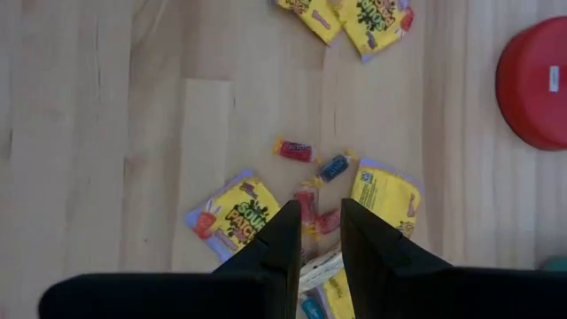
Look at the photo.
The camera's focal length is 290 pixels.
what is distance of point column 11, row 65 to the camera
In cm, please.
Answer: ~25.1 centimeters.
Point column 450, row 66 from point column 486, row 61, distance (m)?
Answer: ~0.046 meters.
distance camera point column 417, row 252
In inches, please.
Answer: ~2.6 inches.
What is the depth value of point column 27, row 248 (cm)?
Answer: ~24.9 centimeters.
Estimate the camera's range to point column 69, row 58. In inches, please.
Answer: ~10.2 inches.
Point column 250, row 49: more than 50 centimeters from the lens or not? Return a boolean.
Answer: False
